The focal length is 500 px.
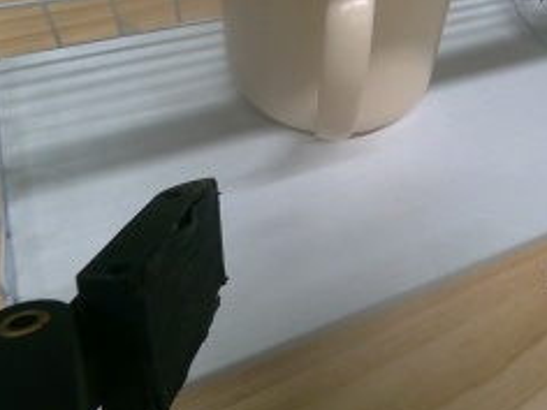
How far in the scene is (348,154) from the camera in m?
0.19

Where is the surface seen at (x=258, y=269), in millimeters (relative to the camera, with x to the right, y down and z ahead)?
(-4, 21, 165)

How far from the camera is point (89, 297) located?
69 millimetres

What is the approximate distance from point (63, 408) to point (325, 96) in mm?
107

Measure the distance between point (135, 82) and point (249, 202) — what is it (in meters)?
0.07

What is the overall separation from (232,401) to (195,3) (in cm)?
19.4

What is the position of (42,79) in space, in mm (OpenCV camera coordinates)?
(-91, -50, 211)

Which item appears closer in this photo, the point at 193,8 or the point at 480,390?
the point at 480,390

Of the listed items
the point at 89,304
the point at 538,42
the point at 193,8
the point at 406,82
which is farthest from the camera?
the point at 193,8

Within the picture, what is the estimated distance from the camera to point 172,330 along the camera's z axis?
78 mm

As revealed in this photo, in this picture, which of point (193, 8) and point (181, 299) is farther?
point (193, 8)

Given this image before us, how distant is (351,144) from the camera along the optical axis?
0.631 ft

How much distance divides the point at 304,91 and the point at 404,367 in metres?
0.10

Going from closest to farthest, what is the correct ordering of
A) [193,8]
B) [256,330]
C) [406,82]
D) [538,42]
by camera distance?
[256,330], [406,82], [538,42], [193,8]

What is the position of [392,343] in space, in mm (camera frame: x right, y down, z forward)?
(40, 46, 166)

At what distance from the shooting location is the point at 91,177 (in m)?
0.18

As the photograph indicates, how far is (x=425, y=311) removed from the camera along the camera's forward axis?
6.78 inches

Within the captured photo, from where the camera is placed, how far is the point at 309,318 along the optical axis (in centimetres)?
15.5

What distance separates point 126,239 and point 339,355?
10.7cm

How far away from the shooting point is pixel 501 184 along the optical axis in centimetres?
18.2

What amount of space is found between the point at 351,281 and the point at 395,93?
0.07 meters

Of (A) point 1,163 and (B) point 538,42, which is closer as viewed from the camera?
(A) point 1,163

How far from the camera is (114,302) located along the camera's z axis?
0.07m
